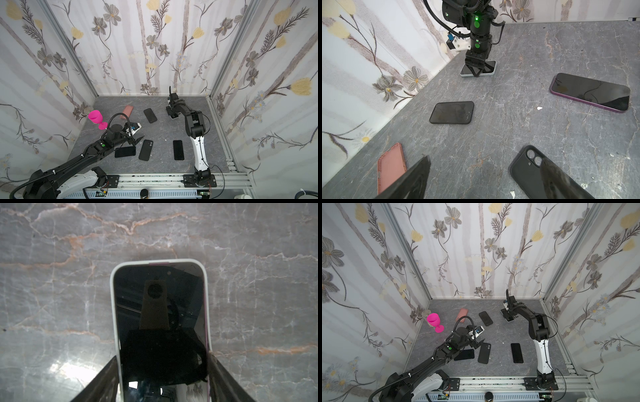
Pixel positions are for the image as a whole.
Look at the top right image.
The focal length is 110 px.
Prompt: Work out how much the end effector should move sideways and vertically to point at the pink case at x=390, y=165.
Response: left 27 cm and down 22 cm

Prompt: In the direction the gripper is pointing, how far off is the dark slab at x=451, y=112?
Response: around 24 cm

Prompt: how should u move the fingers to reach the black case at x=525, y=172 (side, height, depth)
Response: right 8 cm, down 14 cm and forward 8 cm

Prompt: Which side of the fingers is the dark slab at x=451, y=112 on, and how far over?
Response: left 10 cm

